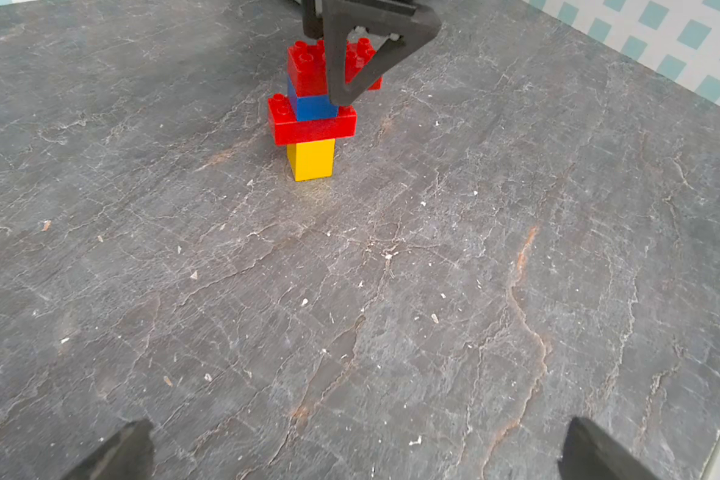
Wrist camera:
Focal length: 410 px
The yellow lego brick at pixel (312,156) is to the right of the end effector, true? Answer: No
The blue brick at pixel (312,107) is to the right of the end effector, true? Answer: No
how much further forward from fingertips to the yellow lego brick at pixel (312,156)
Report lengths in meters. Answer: Close to 0.253 meters.
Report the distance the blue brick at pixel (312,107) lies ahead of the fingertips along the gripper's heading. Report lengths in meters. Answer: Estimated 0.238 meters.
